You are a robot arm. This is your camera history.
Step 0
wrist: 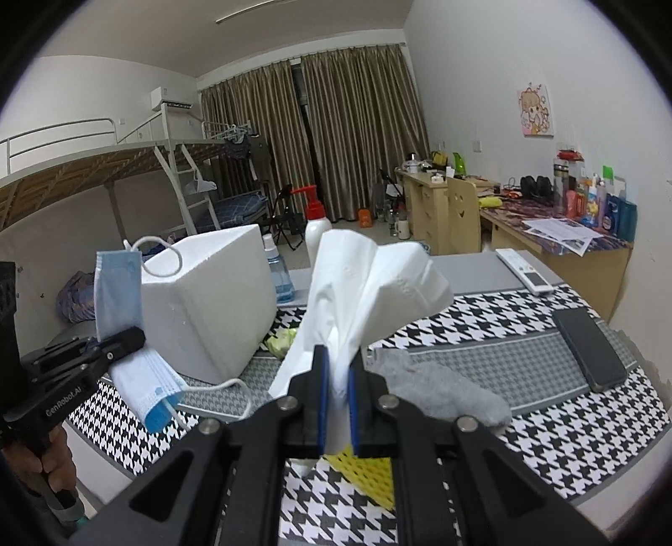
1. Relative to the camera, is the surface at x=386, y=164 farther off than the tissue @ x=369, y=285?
yes
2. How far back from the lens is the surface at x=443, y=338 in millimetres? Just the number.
322
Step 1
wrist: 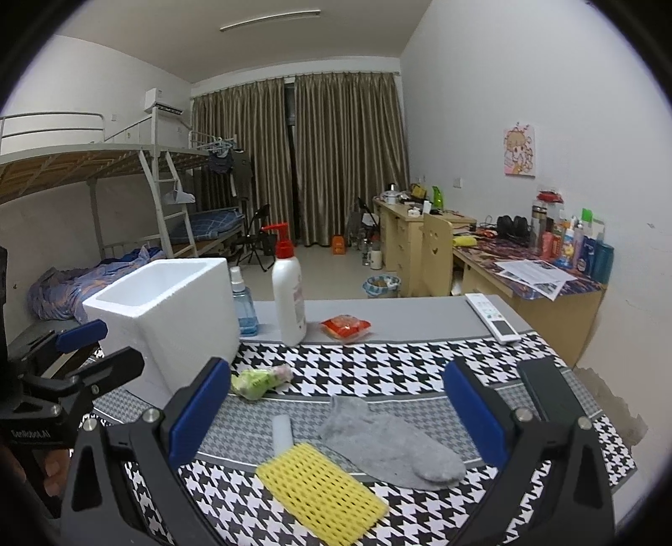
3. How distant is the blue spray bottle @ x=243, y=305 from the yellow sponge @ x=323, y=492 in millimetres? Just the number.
335
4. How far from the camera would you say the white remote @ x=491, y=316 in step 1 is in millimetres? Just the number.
434
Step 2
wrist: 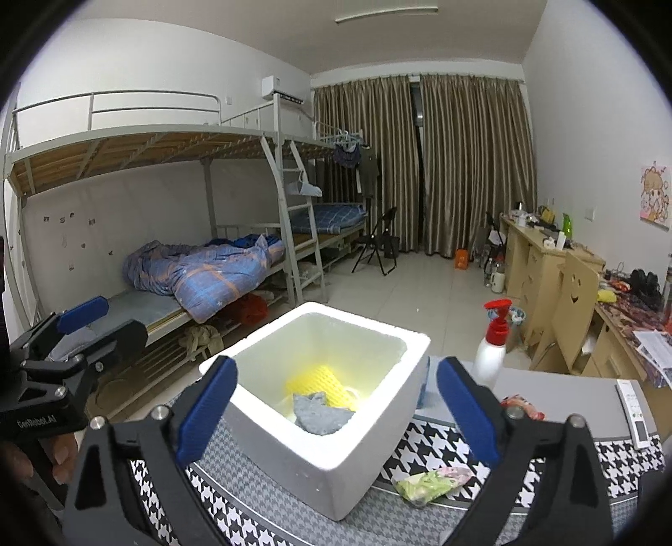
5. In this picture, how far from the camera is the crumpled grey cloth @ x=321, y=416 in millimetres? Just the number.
217
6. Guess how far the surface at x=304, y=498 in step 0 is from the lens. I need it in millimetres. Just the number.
166
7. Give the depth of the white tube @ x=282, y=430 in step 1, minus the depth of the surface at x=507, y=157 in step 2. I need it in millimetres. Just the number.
-2349
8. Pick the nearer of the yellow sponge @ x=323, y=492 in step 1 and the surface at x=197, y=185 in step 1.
yellow sponge @ x=323, y=492 in step 1
